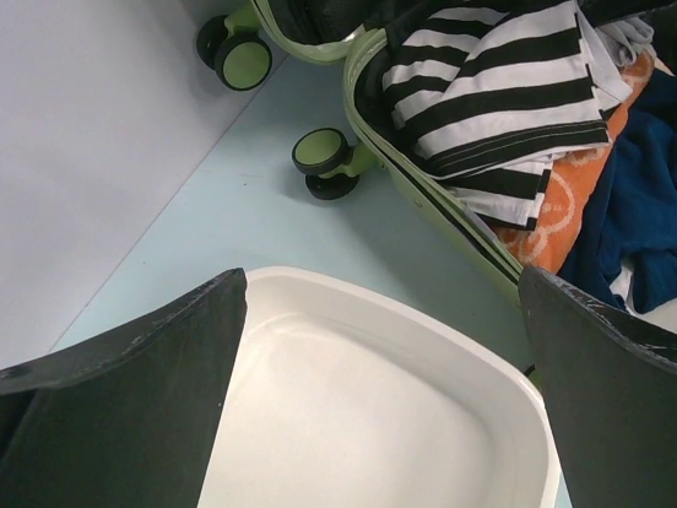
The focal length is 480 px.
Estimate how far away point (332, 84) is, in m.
0.556
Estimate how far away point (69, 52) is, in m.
0.351
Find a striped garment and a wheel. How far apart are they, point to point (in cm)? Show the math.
Striped garment: at (505, 85), depth ~ 35.7 cm
Wheel: at (244, 59), depth ~ 43.6 cm
Difference across the image ~ 22.6 cm
Depth difference = 43.6 - 35.7 = 7.9 cm
Distance = sqrt(difference across the image**2 + depth difference**2) = sqrt(22.6**2 + 7.9**2) = 23.9 cm
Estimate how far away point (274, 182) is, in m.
0.502
